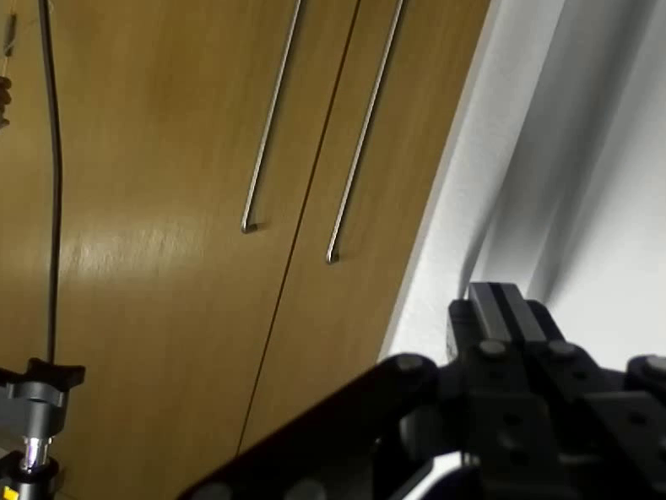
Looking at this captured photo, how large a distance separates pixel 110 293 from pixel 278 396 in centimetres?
49.5

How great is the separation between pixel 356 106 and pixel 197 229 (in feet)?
1.545

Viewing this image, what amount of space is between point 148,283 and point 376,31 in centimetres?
79.4

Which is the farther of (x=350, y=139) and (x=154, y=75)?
(x=154, y=75)

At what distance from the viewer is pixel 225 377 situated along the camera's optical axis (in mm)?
1413

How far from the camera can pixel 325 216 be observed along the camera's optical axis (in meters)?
1.271

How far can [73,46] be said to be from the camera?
4.616 ft

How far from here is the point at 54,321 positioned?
46.1 centimetres

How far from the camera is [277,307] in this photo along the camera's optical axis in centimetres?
134.2

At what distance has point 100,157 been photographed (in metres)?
1.431

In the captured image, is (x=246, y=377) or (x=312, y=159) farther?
(x=246, y=377)

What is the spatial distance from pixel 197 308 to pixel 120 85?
548mm

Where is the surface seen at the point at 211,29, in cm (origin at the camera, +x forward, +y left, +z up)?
(128.7, 26.2, 48.3)

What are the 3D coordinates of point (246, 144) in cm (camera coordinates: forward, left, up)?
(130.2, 18.8, 23.6)

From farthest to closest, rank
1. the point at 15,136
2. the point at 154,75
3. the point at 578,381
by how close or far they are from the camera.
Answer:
the point at 15,136 > the point at 154,75 > the point at 578,381

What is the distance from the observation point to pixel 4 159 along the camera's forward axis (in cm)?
152.3

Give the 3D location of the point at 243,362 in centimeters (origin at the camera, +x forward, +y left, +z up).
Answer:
(139.2, 20.9, -26.7)

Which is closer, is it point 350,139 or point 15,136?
point 350,139

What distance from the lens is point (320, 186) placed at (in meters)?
1.263

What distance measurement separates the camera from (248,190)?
1.315m

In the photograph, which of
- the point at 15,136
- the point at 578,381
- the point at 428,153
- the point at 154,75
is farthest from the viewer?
the point at 15,136

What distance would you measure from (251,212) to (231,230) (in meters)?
0.068

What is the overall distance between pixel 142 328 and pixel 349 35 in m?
0.857
